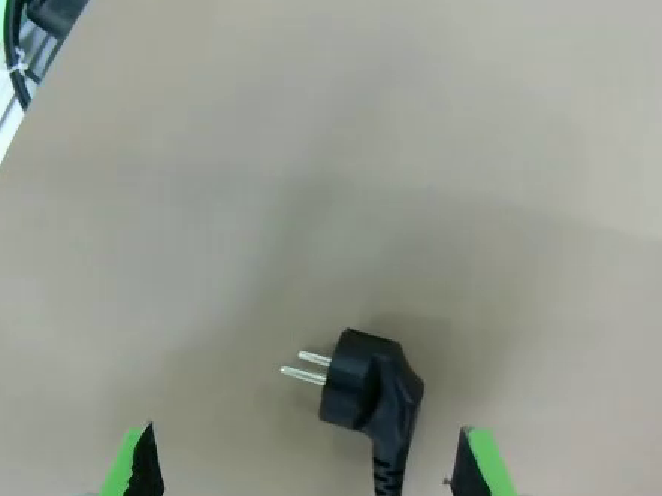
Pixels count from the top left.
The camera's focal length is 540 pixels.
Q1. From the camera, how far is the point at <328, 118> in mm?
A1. about 208 millimetres

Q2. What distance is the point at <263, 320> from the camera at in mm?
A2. about 212 millimetres

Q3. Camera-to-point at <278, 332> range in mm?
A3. about 212 millimetres

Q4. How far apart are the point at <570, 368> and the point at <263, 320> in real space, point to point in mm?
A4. about 136 millimetres

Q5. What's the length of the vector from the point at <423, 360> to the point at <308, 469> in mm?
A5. about 68 millimetres

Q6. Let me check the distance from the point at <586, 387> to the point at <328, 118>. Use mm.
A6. about 163 millimetres

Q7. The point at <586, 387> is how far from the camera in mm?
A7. about 221 millimetres

